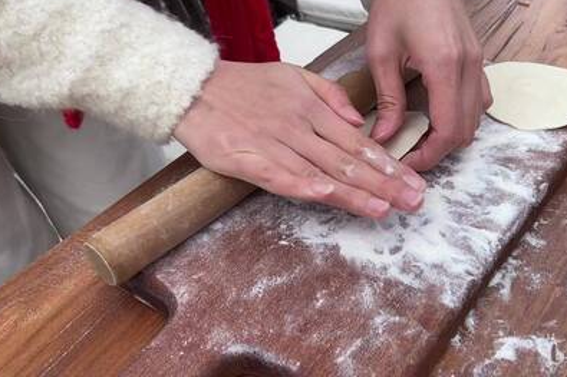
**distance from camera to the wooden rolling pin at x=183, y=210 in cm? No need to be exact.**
78

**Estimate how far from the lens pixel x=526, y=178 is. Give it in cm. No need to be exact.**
82

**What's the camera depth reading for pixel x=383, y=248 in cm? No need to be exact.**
77

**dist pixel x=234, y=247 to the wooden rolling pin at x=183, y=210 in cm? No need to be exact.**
5

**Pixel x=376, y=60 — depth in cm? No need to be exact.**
85

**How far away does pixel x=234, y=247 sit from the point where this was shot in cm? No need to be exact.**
78

